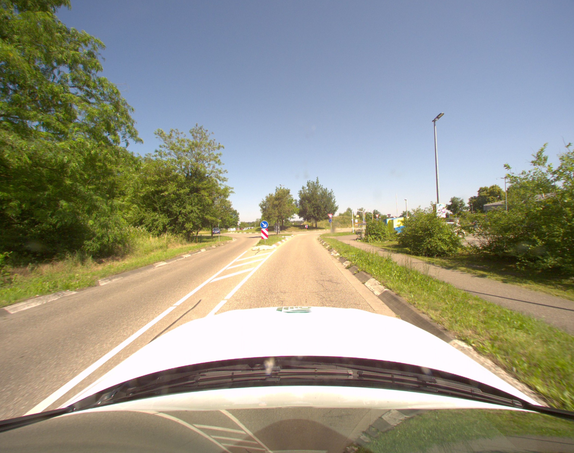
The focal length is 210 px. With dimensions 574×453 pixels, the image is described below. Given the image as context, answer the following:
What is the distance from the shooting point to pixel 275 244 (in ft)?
55.0

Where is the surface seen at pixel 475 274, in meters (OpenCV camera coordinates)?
(5.95, 1.56, 6.93)

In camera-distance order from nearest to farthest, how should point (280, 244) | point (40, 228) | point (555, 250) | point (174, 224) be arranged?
point (555, 250), point (40, 228), point (280, 244), point (174, 224)

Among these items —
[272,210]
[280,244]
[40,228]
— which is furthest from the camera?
[272,210]

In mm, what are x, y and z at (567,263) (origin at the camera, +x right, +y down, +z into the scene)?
(7853, 1087, 6109)

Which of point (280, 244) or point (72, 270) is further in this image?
point (280, 244)

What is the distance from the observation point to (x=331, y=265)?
8190mm

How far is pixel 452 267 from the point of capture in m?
8.04

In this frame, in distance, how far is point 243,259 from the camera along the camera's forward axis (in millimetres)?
10289

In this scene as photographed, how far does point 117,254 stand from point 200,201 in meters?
11.0

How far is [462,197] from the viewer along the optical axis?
2709 inches

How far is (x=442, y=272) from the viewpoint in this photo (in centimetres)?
709

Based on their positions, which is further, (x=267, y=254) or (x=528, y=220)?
(x=267, y=254)

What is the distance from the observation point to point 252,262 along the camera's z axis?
932cm

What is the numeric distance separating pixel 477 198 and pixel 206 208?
271 feet

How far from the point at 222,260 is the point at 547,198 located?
12.3 m

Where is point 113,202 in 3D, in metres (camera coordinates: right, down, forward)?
(-8.08, -1.03, 9.79)

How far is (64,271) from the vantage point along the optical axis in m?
8.23

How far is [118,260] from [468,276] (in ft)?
47.8

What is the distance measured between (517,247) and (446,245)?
4248mm

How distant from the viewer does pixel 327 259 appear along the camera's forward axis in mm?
9663

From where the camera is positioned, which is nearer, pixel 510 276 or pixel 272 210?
pixel 510 276

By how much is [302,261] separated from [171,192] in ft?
53.2
